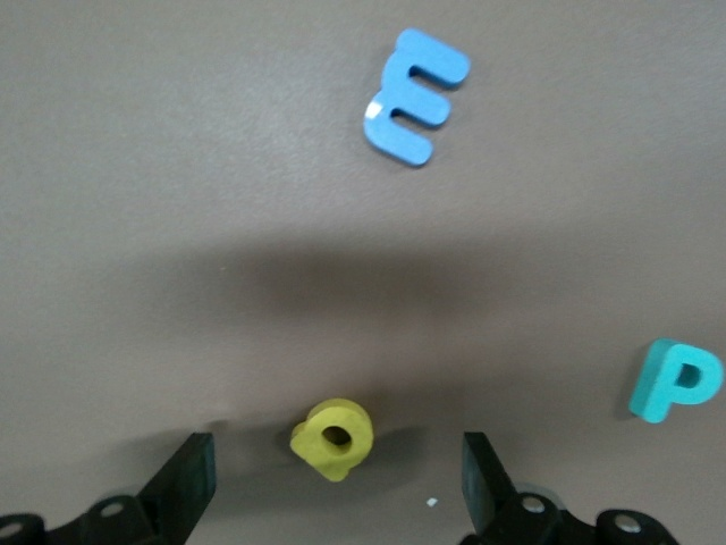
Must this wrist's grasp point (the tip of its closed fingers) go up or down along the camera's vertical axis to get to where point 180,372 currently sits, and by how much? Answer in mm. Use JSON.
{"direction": "up", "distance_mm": 29}

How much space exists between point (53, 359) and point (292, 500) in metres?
0.096

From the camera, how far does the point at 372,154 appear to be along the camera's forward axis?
0.144m

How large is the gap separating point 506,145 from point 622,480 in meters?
0.137

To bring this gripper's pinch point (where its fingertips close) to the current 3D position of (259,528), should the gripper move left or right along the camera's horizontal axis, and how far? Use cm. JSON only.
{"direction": "left", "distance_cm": 2.9}

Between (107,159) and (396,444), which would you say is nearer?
(107,159)

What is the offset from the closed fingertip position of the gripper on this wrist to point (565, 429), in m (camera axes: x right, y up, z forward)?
(0.086, 0.005, 0.001)

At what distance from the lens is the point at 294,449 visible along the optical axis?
5.93 inches

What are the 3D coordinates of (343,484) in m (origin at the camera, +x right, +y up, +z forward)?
(-0.009, -0.076, 0.162)

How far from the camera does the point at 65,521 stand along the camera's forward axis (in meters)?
0.155

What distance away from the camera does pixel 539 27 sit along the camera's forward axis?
14.2 cm

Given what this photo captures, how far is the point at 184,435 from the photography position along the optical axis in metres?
0.154

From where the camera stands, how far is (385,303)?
15.2cm

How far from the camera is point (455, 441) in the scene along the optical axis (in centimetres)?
16.2

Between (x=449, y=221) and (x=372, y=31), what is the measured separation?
0.215 feet

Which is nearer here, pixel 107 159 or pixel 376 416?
pixel 107 159

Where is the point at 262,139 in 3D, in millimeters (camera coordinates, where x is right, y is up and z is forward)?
(-33, 44, 140)

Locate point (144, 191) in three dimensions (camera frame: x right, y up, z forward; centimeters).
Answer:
(-7.1, 2.8, 14.0)

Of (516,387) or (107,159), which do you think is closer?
(107,159)

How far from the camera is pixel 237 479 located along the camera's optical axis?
0.519 ft

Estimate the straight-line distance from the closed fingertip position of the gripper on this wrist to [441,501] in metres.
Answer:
0.045

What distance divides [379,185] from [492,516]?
0.102 metres

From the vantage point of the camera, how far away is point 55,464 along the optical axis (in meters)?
0.152

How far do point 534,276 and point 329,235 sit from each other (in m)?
0.073

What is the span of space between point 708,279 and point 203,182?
182 mm
